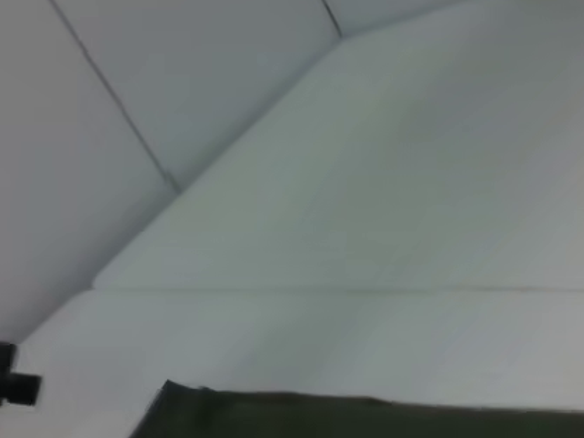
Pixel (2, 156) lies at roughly 40.5 in from the camera.
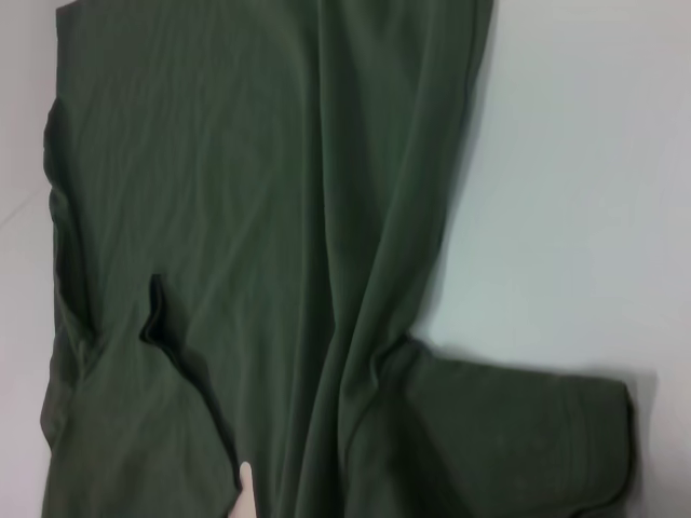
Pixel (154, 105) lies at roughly 19.5 in from the camera.
